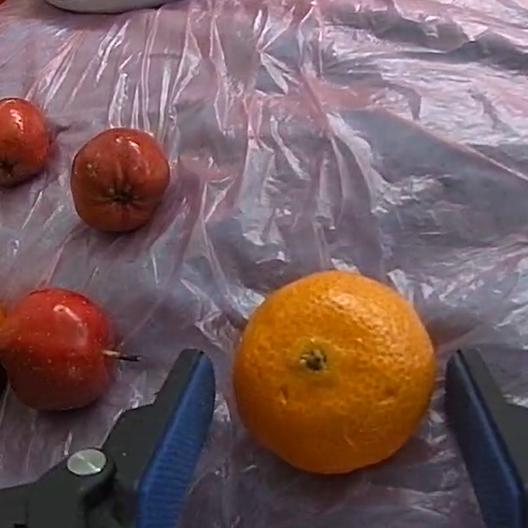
the orange at (333,376) how wide
Answer in metres. A rough figure will do.
Answer:
0.04 meters
Camera distance of the orange at (333,376) (metres)? A rough figure will do.
Answer:
0.10 meters
